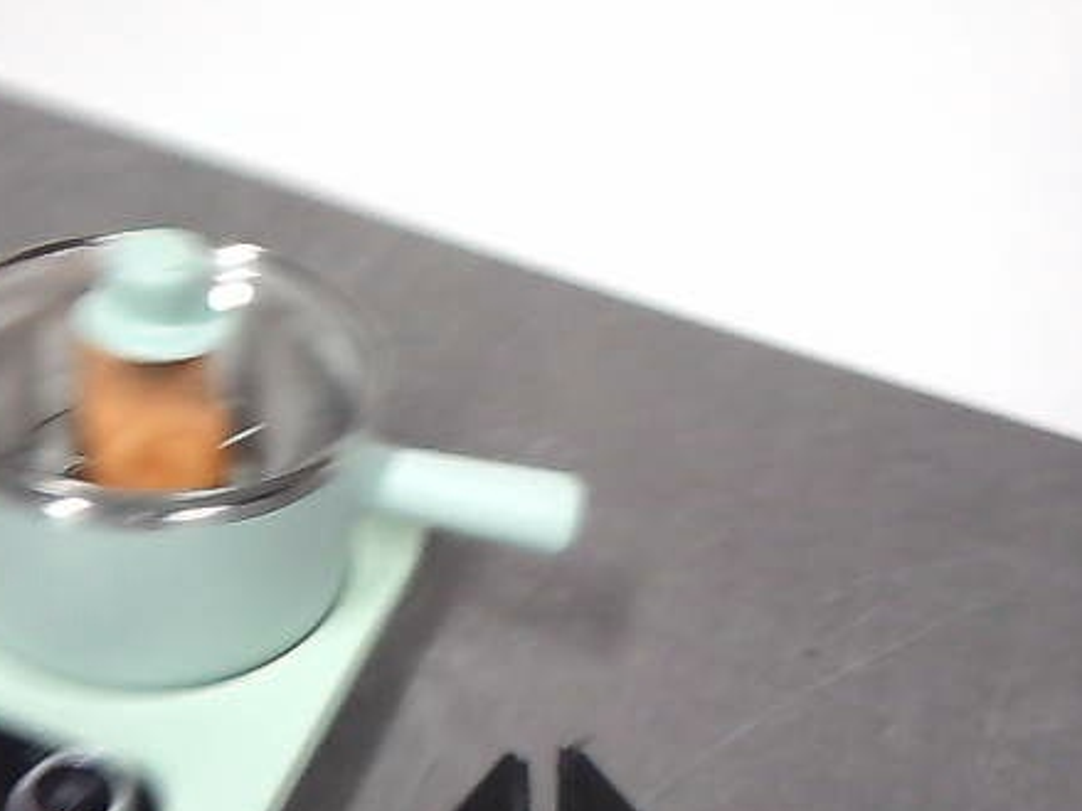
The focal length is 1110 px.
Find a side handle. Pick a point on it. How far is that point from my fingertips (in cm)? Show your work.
Where the fingertips would meet: at (545, 790), depth ≈ 12.3 cm
Side handle: at (481, 501), depth ≈ 42.0 cm
Ahead = object depth - fingertip depth = 42.0 - 12.3 = 29.7 cm
Right of the fingertips ≈ -2.2 cm
Down from the fingertips ≈ -3.8 cm
Straight-line distance = sqrt(ahead^2 + right^2 + down^2) = sqrt(29.7^2 + (-2.2)^2 + (-3.8)^2) = 30.0 cm
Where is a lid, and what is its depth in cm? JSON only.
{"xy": [154, 309], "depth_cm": 36.5}
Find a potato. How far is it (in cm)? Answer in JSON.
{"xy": [149, 430], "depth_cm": 38.6}
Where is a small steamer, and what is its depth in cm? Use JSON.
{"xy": [134, 580], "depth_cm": 35.8}
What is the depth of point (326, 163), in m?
0.80
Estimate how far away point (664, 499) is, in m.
0.63
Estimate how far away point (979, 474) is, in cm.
71.3
